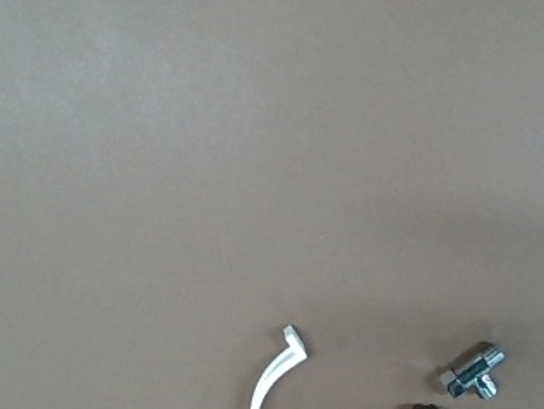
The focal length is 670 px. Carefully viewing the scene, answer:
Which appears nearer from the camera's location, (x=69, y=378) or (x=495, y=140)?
(x=495, y=140)

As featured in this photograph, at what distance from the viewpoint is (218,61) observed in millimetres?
566

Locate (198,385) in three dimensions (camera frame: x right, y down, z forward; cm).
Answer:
(-6.5, 16.3, 59.1)

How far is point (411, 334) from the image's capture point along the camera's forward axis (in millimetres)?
578

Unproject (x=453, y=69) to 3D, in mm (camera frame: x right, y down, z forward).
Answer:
(153, -112, 557)

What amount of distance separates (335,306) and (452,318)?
0.343ft

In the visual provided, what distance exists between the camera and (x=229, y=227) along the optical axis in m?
0.578

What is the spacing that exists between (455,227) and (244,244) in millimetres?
184

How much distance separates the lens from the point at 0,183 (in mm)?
584

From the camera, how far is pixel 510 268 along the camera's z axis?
56.9cm

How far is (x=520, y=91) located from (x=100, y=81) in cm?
35.2

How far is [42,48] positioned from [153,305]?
231mm

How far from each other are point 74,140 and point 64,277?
11.8 centimetres

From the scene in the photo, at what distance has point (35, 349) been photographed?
1.953ft

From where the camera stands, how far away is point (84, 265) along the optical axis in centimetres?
58.7

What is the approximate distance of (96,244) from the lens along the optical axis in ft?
1.918

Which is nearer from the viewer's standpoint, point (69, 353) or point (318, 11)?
point (318, 11)

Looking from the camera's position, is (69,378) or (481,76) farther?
(69,378)

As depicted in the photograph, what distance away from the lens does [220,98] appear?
1.864 feet

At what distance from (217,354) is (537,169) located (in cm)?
32.4

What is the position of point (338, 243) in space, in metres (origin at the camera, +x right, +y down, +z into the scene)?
(0.059, 0.034, 0.574)
